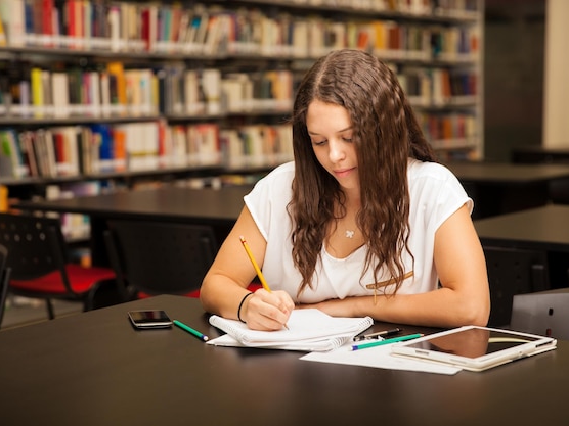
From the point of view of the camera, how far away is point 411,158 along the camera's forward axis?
2.04 metres

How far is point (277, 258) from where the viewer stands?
2.08 metres

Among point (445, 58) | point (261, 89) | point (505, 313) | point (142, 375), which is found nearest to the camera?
point (142, 375)

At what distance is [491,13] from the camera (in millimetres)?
9258

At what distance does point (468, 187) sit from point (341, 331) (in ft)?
11.2

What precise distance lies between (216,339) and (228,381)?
0.25 metres

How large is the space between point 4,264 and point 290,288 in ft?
2.66

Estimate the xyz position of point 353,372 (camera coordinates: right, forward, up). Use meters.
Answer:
(0.10, 1.42, -0.24)

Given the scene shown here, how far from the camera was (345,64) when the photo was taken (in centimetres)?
189

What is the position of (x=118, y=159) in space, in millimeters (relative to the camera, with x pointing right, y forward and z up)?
(-1029, 5899, 329)

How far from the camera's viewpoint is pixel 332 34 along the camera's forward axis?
7593 millimetres

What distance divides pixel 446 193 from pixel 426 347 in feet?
1.75

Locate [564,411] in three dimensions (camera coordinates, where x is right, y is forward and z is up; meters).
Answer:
(0.36, 1.22, -0.25)

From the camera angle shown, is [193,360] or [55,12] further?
[55,12]

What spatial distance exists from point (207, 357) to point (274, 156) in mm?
5622

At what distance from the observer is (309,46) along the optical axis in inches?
289

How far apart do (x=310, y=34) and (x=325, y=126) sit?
5.61 metres

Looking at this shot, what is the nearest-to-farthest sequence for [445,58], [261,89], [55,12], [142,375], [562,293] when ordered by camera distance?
[142,375]
[562,293]
[55,12]
[261,89]
[445,58]

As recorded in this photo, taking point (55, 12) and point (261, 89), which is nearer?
point (55, 12)

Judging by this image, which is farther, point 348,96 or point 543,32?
point 543,32

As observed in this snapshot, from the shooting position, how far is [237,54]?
664cm

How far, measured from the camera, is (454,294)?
5.98ft

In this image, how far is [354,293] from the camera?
77.9 inches
